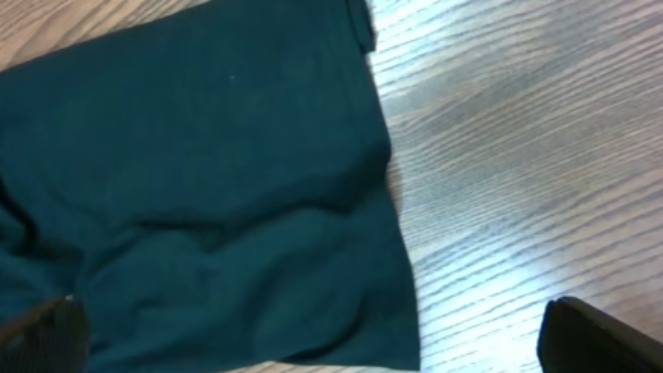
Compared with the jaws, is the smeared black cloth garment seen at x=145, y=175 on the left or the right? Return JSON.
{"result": "left"}
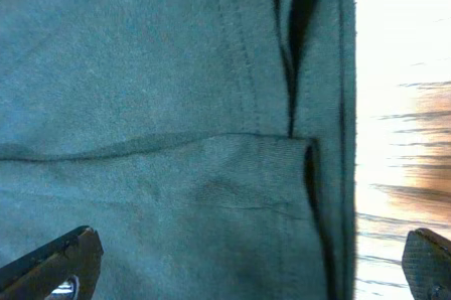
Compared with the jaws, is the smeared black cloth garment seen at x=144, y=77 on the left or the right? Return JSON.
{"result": "left"}
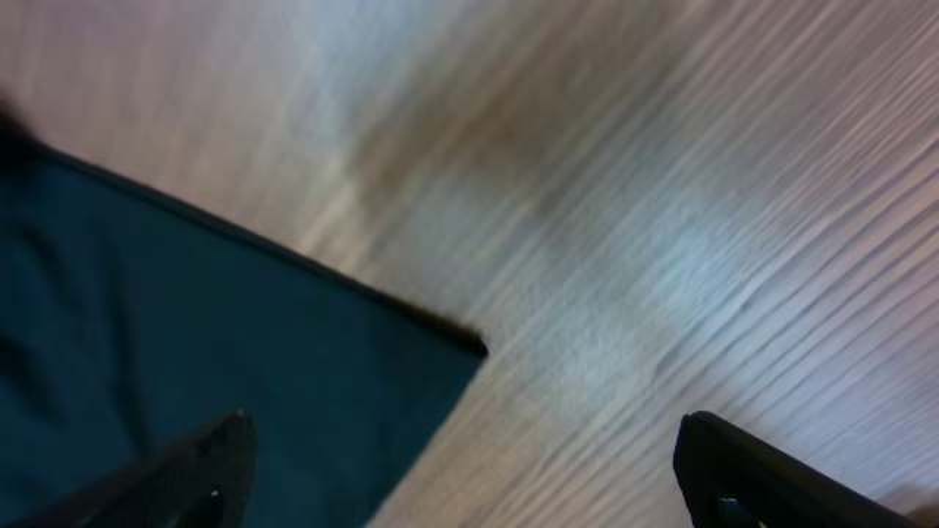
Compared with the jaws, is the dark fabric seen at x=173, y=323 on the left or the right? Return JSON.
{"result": "left"}
